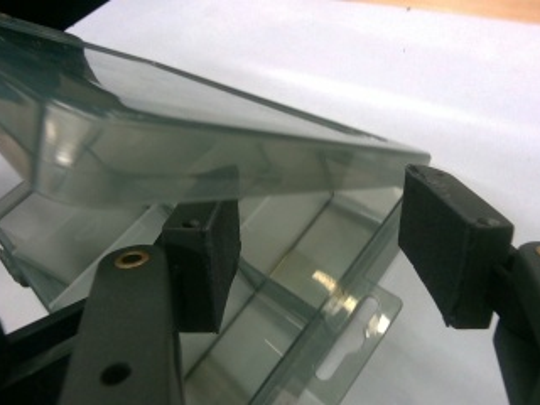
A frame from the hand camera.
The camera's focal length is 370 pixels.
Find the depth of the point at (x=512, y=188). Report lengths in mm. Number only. 170
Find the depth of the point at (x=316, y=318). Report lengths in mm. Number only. 122
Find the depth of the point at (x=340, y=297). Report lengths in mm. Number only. 128
